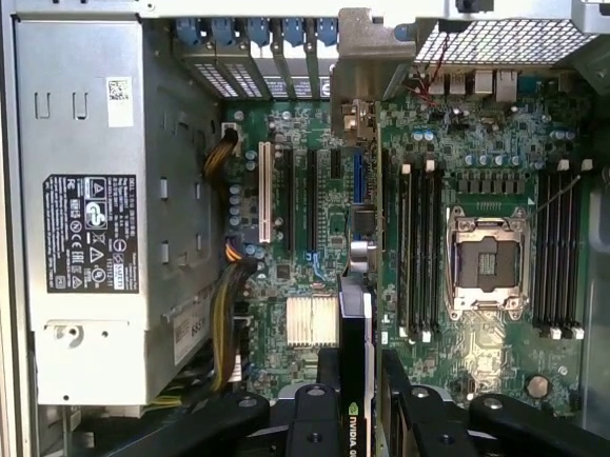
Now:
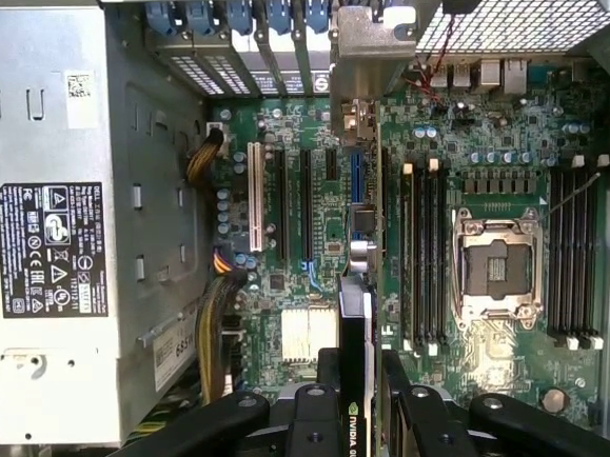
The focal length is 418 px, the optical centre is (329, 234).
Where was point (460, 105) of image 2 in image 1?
[456, 111]
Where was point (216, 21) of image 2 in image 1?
[237, 33]
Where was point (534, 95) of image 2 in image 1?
[524, 103]
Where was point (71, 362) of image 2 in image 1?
[104, 333]
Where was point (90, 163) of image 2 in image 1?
[126, 158]
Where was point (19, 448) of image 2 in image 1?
[54, 410]
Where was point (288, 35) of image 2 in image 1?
[300, 47]
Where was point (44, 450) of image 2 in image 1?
[75, 414]
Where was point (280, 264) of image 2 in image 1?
[287, 255]
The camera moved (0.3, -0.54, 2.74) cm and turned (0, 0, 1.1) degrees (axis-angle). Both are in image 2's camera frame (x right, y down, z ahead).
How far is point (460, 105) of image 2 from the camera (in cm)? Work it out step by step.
Same point in image 1: (456, 111)
Lens distortion: small
With the camera's turn undone = (456, 111) rotated by (0, 0, -1.1) degrees = (454, 109)
Parallax in x = 454 − 460 = -6 px, too small to triangulate
Depth by eye ≈ 32.9 cm
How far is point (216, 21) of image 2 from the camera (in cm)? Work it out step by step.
Same point in image 1: (237, 33)
Lens distortion: small
With the camera's turn undone = (237, 33) rotated by (0, 0, -1.1) degrees = (233, 35)
Parallax in x = 233 − 216 = 17 px
Pixels from centre = 233 − 329 = -96 px
Depth = (focal length × move right − pixels from centre × move ahead) ÷ parallax = (418 × 0.3 − (-96) × 2.74) ÷ 17 = (125.4 − (-263.04)) ÷ 17 = 388.44 ÷ 17 = 22.8 cm
